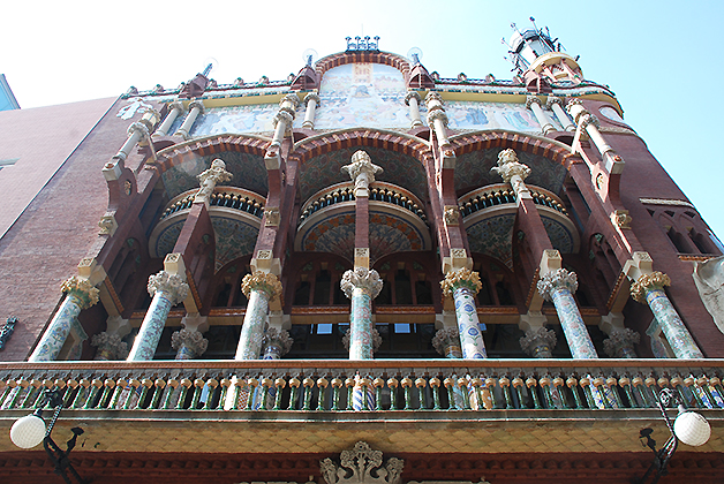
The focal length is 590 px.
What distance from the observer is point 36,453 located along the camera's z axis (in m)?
7.72

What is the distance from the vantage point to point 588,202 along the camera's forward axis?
46.0 ft

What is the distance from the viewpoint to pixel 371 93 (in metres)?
20.0

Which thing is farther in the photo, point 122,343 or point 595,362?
point 122,343

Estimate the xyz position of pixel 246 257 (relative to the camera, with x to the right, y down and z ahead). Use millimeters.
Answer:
(-2996, 402, 15281)

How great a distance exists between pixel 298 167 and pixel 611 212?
768cm

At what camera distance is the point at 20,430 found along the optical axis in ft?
20.4

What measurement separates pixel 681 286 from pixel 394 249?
6.53 meters

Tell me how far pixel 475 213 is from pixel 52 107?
1547cm

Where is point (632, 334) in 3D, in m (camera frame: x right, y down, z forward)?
(5.59, 1.92, 12.22)

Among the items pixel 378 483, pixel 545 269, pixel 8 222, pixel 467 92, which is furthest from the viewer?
pixel 467 92

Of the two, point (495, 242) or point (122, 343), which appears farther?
point (495, 242)

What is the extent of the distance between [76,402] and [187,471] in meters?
1.83

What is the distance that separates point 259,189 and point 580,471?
39.7 ft

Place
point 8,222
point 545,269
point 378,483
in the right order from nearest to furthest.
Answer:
point 378,483, point 545,269, point 8,222

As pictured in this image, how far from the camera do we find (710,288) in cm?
1133

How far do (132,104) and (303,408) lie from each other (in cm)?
1568

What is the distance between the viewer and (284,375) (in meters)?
8.11

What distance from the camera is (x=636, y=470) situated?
24.9 feet

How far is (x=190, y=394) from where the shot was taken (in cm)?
1135

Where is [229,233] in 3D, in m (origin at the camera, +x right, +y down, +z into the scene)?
(-3.32, -0.22, 14.85)

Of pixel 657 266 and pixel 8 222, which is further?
pixel 8 222

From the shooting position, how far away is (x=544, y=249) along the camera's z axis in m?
12.0
